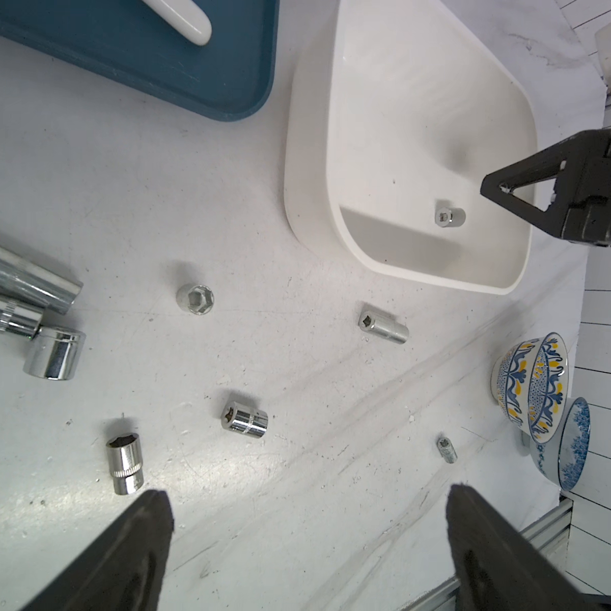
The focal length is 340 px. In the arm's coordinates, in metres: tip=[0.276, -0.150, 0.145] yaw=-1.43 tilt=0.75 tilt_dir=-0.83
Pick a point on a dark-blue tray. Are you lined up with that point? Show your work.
Dark-blue tray: pixel (110, 36)
Where the gripper would land if lowered vertically: (157, 385)
Error right in the picture ≈ -0.019 m
Error up in the picture ≈ 0.168 m
Picture right, in the arm's axes = (cos(yaw), sin(yaw)) = (cos(-1.43), sin(-1.43)) = (0.140, -0.990)
Picture up, in the arm's axes = (-sin(yaw), cos(yaw)) = (0.990, 0.140)
Move = error right · picture right + error up · picture up = -0.019 · (0.140, -0.990) + 0.168 · (0.990, 0.140) = (0.164, 0.042) m
New position = tip + move = (0.276, -0.150) + (0.164, 0.042) = (0.440, -0.108) m
Distance to move = √(0.164² + 0.042²) = 0.169 m
Lined up (within 0.02 m)? 0.169 ≥ 0.02, so no
